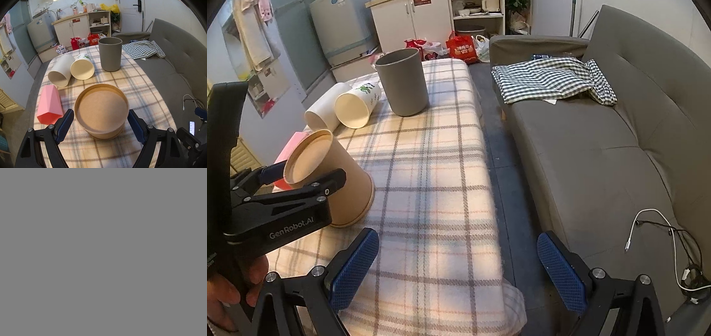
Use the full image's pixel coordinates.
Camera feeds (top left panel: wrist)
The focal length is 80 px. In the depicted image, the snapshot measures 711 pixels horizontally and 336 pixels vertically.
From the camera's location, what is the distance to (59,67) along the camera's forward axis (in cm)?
20.4

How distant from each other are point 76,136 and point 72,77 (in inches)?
7.54

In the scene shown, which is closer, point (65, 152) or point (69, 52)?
point (65, 152)

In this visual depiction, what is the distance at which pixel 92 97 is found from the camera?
0.383 ft

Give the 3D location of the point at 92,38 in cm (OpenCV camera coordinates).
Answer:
(-20.6, -92.9, 145.1)

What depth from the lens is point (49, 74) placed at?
0.20 metres

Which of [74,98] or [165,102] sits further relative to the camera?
[165,102]

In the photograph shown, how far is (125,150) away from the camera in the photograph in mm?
118

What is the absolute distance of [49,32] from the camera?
107.0cm

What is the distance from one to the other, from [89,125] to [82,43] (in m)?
1.60

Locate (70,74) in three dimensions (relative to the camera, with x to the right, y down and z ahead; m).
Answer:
(-0.102, -0.031, 0.236)

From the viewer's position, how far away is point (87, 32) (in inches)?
56.53

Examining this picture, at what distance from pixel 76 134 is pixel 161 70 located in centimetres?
73.5

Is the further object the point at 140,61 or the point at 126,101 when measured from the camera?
the point at 140,61

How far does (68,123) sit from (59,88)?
0.18 metres

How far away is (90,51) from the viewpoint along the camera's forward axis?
15.23 inches

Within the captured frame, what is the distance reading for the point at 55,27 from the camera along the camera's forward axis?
111.0 centimetres
